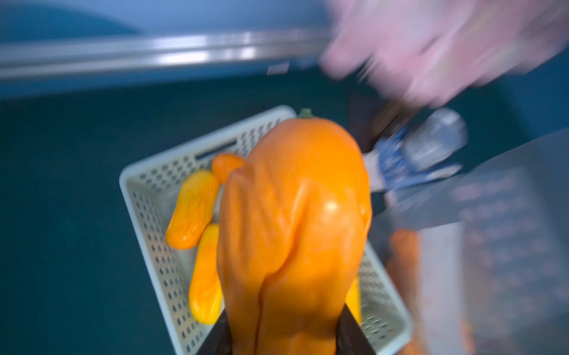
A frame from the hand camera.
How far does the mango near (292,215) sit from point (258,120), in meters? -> 0.239 m
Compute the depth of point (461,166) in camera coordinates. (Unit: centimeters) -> 38.3 cm
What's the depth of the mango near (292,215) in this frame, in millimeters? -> 63 mm
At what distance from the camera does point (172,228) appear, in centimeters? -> 26.0 cm
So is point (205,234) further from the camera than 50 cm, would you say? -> no
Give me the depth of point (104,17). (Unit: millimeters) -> 288 mm
